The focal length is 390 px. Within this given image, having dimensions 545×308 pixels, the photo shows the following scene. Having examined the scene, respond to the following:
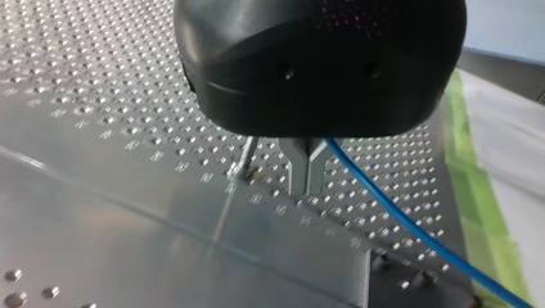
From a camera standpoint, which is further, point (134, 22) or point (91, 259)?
point (134, 22)

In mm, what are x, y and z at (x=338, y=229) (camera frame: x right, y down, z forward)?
(46, 47, 292)

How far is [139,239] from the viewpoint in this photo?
228 mm

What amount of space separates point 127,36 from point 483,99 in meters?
0.58

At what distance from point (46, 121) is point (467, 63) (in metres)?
0.79

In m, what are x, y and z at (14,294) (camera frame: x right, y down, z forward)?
(-0.122, 0.060, 0.181)

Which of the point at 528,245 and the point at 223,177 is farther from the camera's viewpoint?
the point at 528,245

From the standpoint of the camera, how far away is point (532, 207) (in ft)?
1.39

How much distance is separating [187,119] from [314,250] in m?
0.16

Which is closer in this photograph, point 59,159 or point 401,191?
point 59,159

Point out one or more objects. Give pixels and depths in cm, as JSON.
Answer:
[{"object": "thin metal post", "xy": [247, 157], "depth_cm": 29.7}]

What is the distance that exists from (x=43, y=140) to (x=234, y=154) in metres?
0.14

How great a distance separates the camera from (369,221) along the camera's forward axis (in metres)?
0.31

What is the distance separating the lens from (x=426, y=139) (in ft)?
1.53

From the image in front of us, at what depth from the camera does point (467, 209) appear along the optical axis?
1.222 feet

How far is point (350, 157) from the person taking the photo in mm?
378

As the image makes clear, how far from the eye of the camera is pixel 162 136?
30.9 cm

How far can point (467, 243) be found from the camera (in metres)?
0.33
